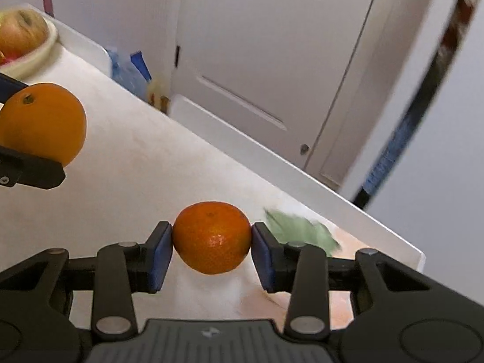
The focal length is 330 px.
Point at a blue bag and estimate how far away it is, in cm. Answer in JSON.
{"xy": [134, 74], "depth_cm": 109.4}
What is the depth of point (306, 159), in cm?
133.1
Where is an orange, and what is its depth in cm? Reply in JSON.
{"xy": [41, 123], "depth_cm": 15.6}
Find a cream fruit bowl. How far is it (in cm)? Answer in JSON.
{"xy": [50, 43], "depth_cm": 37.6}
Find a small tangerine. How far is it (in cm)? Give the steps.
Location: (211, 236)
Edges: (212, 201), (212, 274)
Size in the image = 274 - 201 = 73 px
Real size: about 3.1 cm
Depth = focal length * real size / size in the image = 330 * 3.1 / 73 = 14.0 cm
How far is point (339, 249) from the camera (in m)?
0.246
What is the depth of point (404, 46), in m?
0.861
